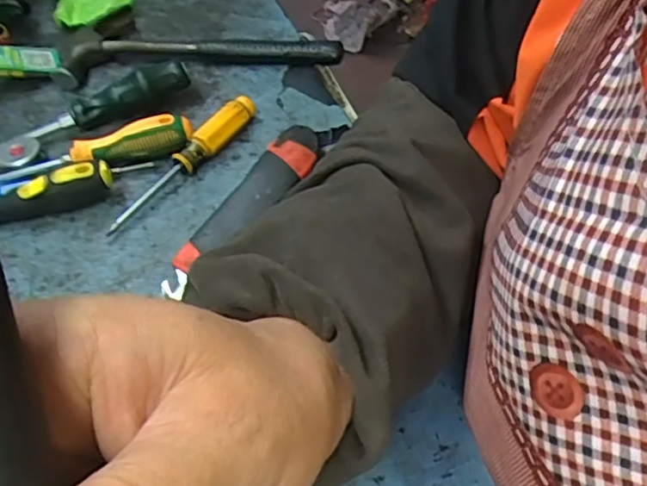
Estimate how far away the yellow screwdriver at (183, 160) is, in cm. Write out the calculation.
Edges: (111, 234), (248, 97)
True size across the view ≈ 14.2 cm
Size in the image = √((248 - 111)² + (234 - 97)²) = 194 px
Focal length ≈ 630 px
Distance from the camera = focal length × true size / size in the image = 630 × 14.2 / 194 = 46.1 cm
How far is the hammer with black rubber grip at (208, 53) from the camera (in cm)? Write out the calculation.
Edges: (66, 64), (340, 42)
True size across the view ≈ 24.1 cm
Size in the image = √((340 - 66)² + (64 - 42)²) = 275 px
Distance from the camera = focal length × true size / size in the image = 630 × 24.1 / 275 = 55.2 cm
